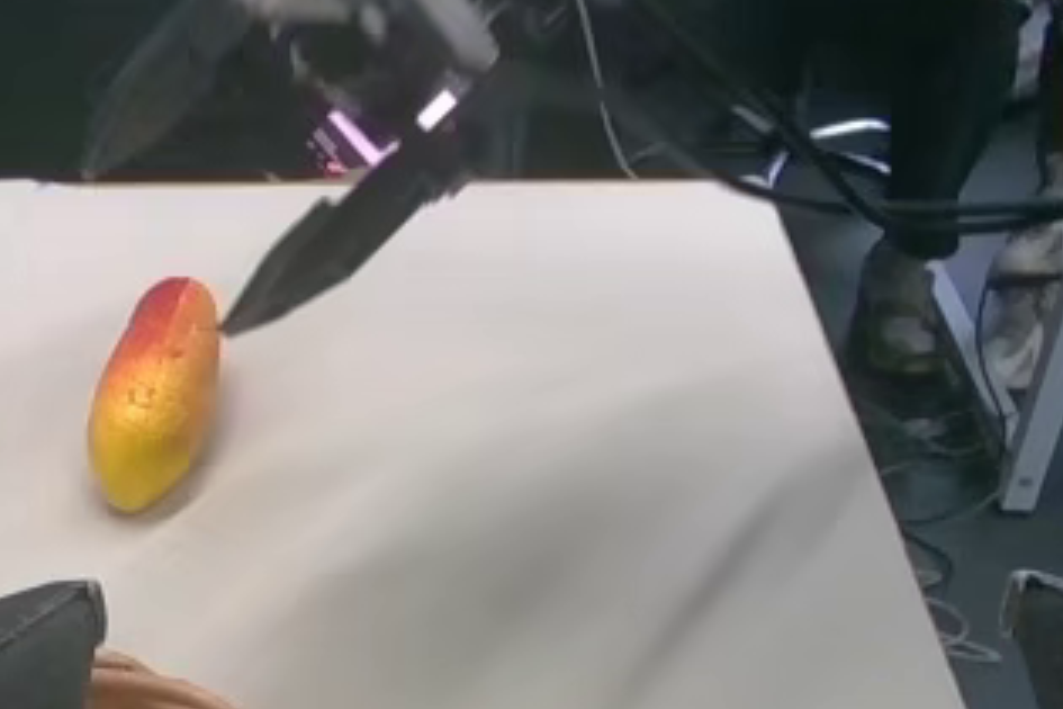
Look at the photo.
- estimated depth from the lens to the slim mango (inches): 20.0
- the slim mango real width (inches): 2.0
